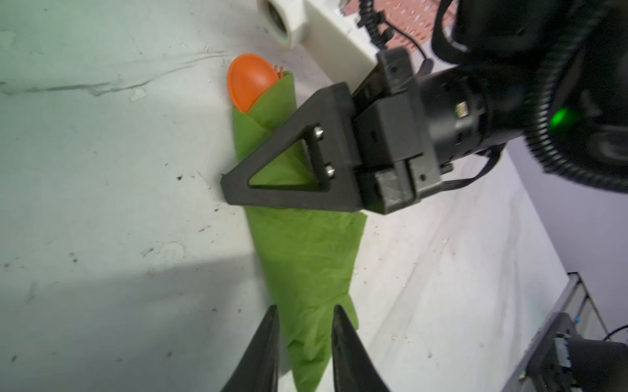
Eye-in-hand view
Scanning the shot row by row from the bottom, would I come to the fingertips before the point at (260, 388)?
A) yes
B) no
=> B
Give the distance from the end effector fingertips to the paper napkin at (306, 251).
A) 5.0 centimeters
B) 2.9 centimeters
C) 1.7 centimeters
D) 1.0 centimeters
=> A
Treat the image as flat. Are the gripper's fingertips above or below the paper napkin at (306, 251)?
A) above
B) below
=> B
